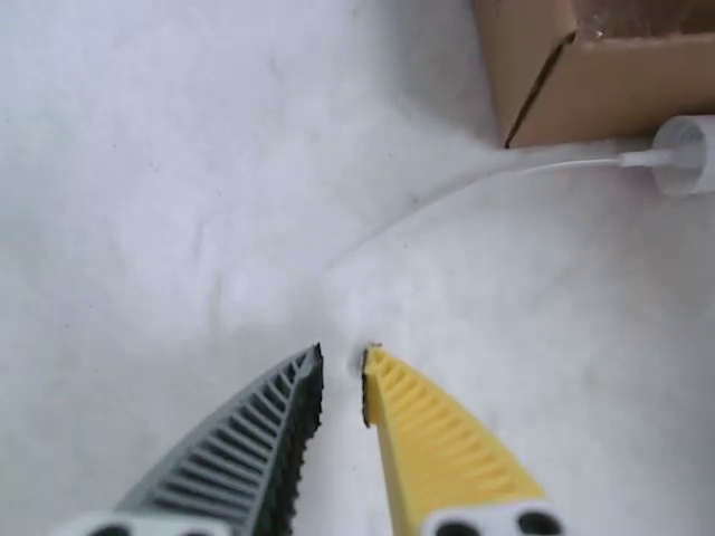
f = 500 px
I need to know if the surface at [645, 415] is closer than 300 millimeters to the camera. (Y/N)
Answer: Y
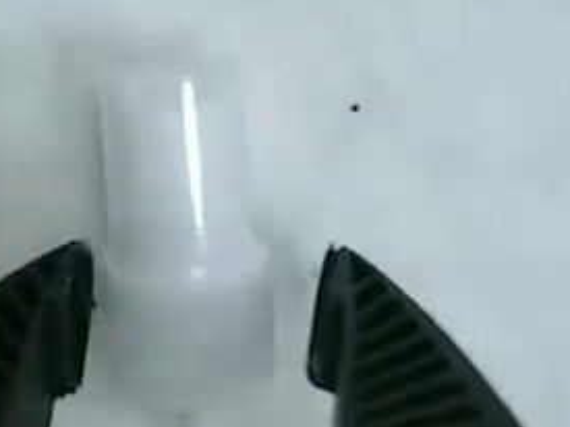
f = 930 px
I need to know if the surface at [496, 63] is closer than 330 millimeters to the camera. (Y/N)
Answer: Y
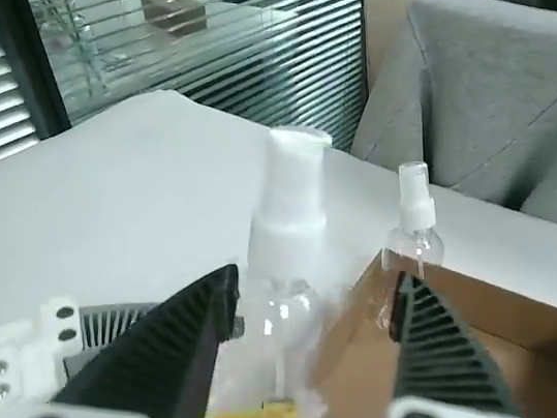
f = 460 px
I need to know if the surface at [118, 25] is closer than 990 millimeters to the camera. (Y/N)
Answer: Y
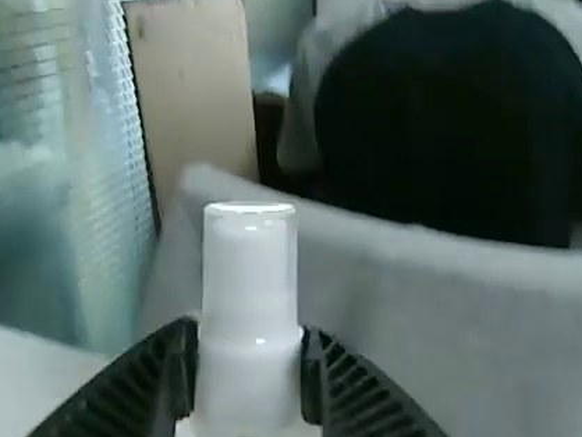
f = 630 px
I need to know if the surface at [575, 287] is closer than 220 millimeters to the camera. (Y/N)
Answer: N
